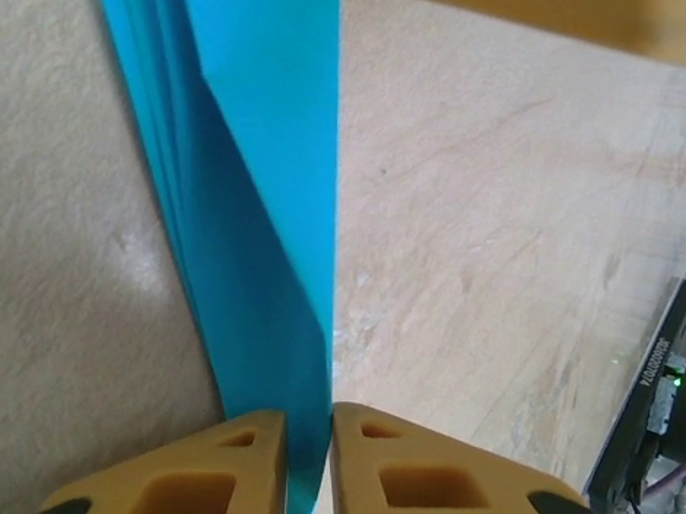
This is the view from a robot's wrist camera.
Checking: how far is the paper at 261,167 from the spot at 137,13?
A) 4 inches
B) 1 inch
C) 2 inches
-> B)
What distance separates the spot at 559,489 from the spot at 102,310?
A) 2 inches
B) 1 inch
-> A)
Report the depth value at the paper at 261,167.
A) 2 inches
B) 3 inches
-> B)
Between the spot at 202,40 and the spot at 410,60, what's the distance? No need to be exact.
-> 2 inches
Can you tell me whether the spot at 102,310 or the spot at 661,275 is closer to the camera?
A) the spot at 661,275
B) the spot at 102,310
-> B)
